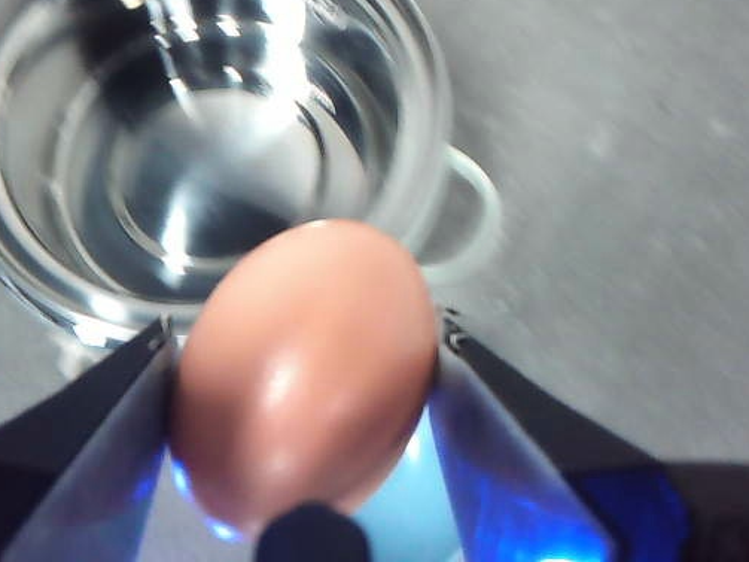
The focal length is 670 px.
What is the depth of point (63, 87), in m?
0.375
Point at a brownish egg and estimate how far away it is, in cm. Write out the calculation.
Pixel: (308, 357)
Edge pixels: (230, 523), (376, 230)
Size in pixels = √((376 - 230)² + (523 - 230)²) = 327 px
Real size ≈ 5.6 cm
Distance = focal length × real size / size in pixels = 670 × 5.6 / 327 = 11.5 cm
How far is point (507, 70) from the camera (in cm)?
48.3
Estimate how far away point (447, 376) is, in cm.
12.3
